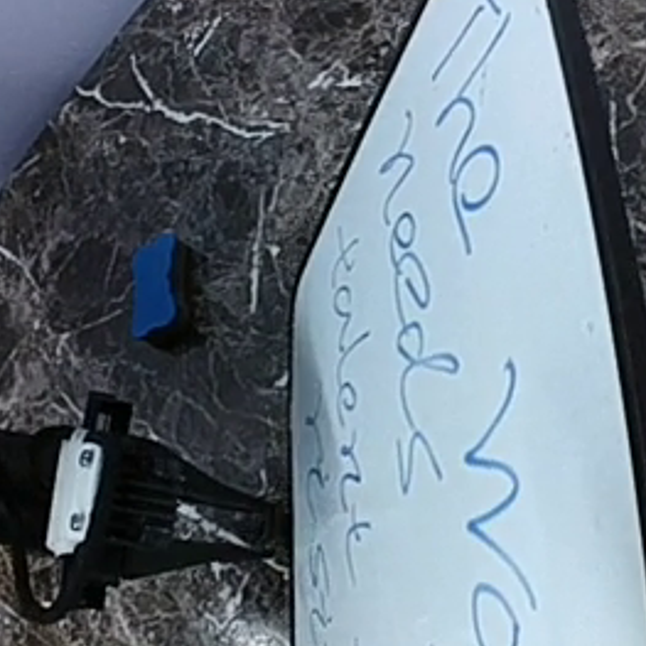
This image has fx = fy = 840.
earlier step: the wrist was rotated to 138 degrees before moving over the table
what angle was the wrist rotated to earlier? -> the wrist was rotated to 138 degrees.
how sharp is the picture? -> it's a bit soft and low-res, but the handwriting still shows up.
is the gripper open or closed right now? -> it looks closed, with its dark fingers coming together at the tip.
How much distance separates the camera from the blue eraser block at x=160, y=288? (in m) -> 0.522 m.
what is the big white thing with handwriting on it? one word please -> whiteboard
